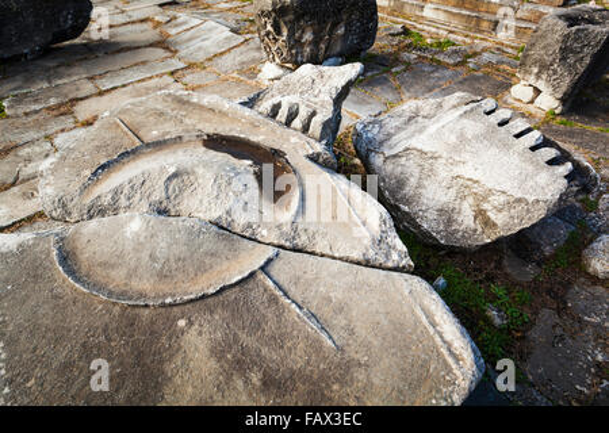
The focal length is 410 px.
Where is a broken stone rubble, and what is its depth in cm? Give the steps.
Position in the image: (310, 99)
Endpoints: (263, 114), (363, 71)
Span in the image = √((363 − 263)² + (114 − 71)²) = 109 px
Real span ≈ 59.0 cm
Depth = focal length × real span / span in the image = 410 × 59.0 / 109 = 221.9 cm
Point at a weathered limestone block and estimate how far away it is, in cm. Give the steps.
Position in the image: (219, 177)
Endpoints: (57, 142), (390, 218)
Span in the image = √((390 − 57)² + (218 − 142)²) = 342 px
Real span ≈ 147.6 cm
Depth = focal length × real span / span in the image = 410 × 147.6 / 342 = 176.9 cm
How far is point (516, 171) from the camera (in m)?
1.871
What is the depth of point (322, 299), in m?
1.380
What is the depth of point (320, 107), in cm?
215.0
